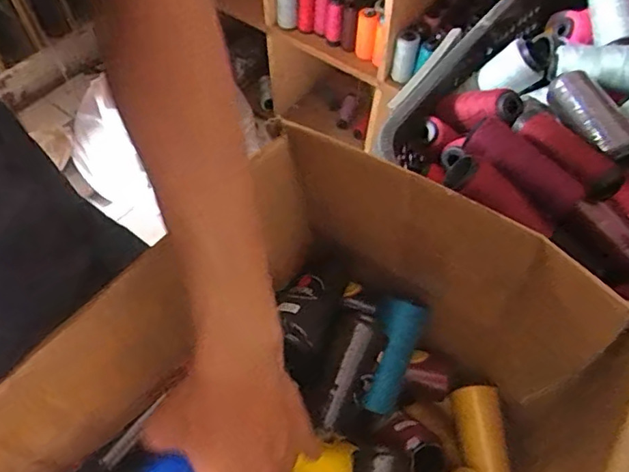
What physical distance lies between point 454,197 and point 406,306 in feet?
0.58

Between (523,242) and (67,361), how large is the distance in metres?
0.31

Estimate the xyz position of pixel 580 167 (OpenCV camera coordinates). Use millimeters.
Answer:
(244, -63, 474)

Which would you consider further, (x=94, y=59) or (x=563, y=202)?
(x=94, y=59)

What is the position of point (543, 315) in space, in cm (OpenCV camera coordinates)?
(16.6, 5.7, 37.6)

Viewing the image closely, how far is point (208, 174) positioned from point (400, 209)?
0.602 ft

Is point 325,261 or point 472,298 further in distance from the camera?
point 325,261

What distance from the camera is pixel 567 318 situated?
1.172 feet

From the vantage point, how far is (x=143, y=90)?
0.29 m

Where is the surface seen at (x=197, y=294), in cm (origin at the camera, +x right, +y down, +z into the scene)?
(-6.4, 3.2, 29.6)

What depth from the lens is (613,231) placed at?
499mm

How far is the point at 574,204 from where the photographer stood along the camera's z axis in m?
0.49

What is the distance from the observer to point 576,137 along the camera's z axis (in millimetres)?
505

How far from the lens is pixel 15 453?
0.35m

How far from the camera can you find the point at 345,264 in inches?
21.40

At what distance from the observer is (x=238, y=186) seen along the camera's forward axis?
0.29 metres

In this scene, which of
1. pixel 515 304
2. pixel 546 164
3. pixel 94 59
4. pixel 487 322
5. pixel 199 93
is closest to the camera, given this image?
pixel 199 93

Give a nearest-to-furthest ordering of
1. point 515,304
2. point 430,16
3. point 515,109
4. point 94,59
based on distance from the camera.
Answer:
point 515,304
point 515,109
point 430,16
point 94,59

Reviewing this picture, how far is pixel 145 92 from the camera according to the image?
29.1 centimetres

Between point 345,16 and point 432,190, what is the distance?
97.8 centimetres

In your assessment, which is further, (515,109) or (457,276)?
(515,109)

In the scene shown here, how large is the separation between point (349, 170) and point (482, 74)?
29.3 cm

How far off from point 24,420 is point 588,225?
0.49 metres
